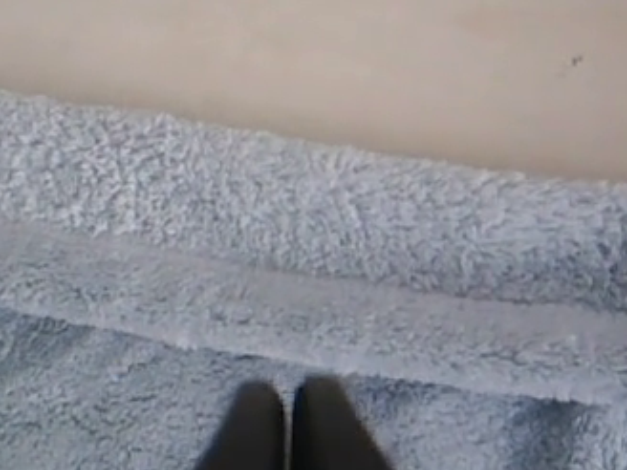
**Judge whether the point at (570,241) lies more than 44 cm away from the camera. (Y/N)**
N

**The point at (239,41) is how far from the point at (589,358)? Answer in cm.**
Just about 11.1 cm.

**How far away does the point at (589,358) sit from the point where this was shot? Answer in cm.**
18.5 cm from the camera.

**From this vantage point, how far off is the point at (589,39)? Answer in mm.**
About 206 mm from the camera.

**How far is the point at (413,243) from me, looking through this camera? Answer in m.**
I'd say 0.204 m.

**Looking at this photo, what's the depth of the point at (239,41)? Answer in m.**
0.230 m.

